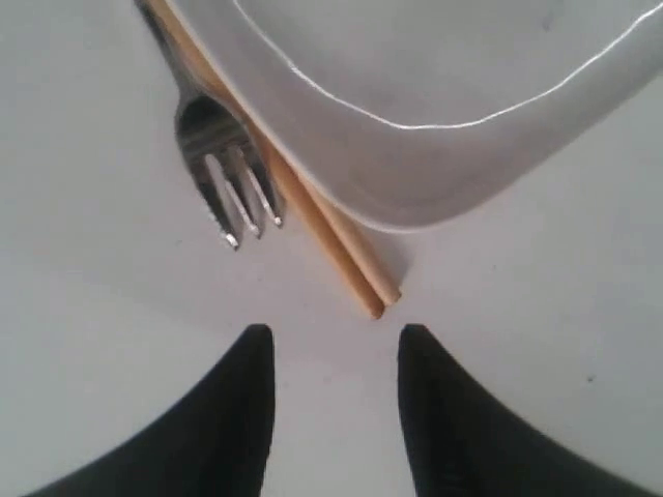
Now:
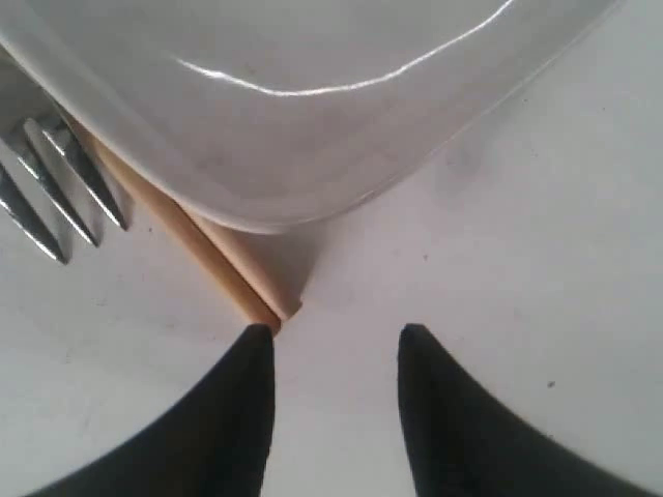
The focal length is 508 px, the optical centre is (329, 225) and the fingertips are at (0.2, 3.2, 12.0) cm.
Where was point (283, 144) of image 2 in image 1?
[401, 167]
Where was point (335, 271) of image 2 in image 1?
[427, 271]
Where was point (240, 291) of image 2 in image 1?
[357, 280]
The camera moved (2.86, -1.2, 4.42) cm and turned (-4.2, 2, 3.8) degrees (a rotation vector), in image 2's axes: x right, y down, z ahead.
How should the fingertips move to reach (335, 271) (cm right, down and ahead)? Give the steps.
In image 1: (427, 271)
Lens distortion: small
Without the rotation = (427, 271) rotated by (4.2, -2, -3.8) degrees = (410, 228)
Shift in x = 410 - 335 = 75 px
Pixels from centre = 410 - 329 = 81 px
Depth = (focal length · move right - pixels from centre · move ahead) / shift = (508 · 2.86 - 81 · 4.42) / 75 = (1452.88 - 358.02) / 75 = 1094.86 / 75 = 14.6 cm
Right of the camera = (x - centre x) · depth / focal length = (335 - 329) · 14.6 / 508 = 0.2 cm
Down from the camera = (y - centre y) · depth / focal length = (271 - 225) · 14.6 / 508 = 1.3 cm
From the fingertips = (right, down, depth) - fingertips = (0.2, 1.3, 14.6) - (0.2, 3.2, 12.0) = (0.0, -1.9, 2.6) cm
Would the fingertips close on that exact spot? no
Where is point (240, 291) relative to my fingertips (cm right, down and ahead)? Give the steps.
In image 1: (357, 280)
Lens distortion: small
Without the rotation = (357, 280) rotated by (4.2, -2, -3.8) degrees = (341, 241)
Shift in x = 341 - 240 = 101 px
Pixels from centre = 341 - 329 = 12 px
Depth = (focal length · move right - pixels from centre · move ahead) / shift = (508 · 2.86 - 12 · 4.42) / 101 = (1452.88 - 53.04) / 101 = 1399.84 / 101 = 13.9 cm
Right of the camera = (x - centre x) · depth / focal length = (240 - 329) · 13.9 / 508 = -2.4 cm
Down from the camera = (y - centre y) · depth / focal length = (291 - 225) · 13.9 / 508 = 1.8 cm
From the fingertips = (right, down, depth) - fingertips = (-2.4, 1.8, 13.9) - (0.2, 3.2, 12.0) = (-2.6, -1.4, 1.9) cm
Would the fingertips close on that exact spot? no
